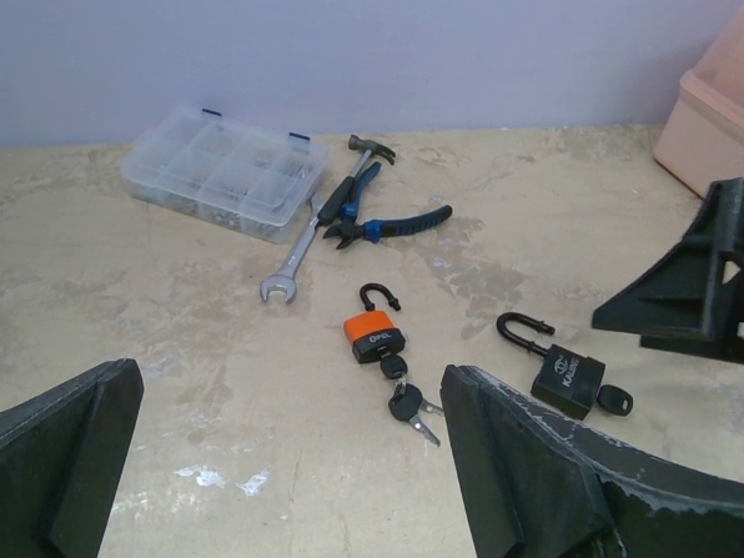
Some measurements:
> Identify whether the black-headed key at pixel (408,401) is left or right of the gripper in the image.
right
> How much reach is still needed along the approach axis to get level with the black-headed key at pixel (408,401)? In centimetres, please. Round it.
15
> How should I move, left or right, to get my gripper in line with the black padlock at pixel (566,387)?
right
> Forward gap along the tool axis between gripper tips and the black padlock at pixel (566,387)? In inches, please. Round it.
6
